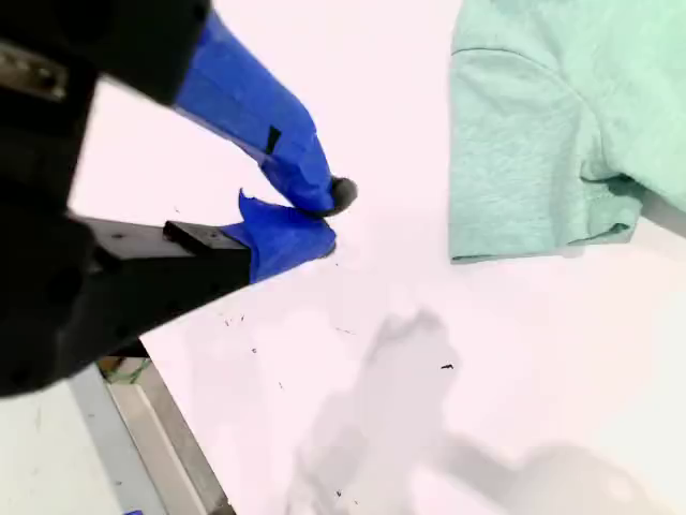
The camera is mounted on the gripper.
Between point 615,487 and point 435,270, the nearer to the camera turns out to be point 615,487.
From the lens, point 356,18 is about 0.221 metres away.
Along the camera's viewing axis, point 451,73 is 0.181 metres out.
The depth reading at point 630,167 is 0.127 metres.
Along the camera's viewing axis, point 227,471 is 0.226 metres out.
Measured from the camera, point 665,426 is 0.118 metres away.
